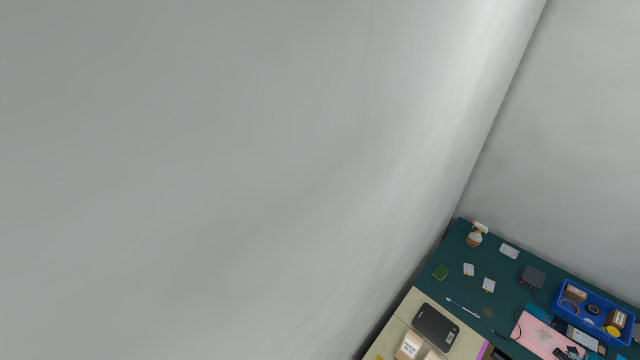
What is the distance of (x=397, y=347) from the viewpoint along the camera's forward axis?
138.8 cm

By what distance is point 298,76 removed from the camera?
252 mm

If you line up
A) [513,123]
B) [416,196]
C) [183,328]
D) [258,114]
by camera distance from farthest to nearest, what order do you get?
[513,123]
[416,196]
[183,328]
[258,114]

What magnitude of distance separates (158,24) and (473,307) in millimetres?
1872

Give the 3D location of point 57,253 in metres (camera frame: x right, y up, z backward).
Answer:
(-0.184, -0.051, -0.171)

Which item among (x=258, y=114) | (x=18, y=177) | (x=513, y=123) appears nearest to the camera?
(x=18, y=177)

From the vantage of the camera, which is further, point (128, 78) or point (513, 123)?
point (513, 123)

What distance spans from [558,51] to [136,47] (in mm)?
1428

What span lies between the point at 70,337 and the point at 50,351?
0.044 ft

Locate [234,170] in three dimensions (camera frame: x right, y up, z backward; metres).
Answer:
(-0.086, 0.010, -0.247)

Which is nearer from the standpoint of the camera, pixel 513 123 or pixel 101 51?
pixel 101 51

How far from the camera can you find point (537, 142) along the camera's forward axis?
123.1 centimetres

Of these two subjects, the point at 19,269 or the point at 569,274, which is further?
the point at 569,274

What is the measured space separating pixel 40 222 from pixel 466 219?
7.148 ft

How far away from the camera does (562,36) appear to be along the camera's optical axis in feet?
3.126

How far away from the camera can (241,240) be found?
302 mm

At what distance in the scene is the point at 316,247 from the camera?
1.510 ft

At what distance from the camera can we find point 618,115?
3.198 feet

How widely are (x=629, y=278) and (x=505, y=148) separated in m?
0.944

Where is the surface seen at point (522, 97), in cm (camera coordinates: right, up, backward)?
(96.2, 39.2, -116.2)

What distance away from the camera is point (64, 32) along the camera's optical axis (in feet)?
0.424

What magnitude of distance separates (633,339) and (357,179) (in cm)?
190.7

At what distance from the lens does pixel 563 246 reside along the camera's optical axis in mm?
1463
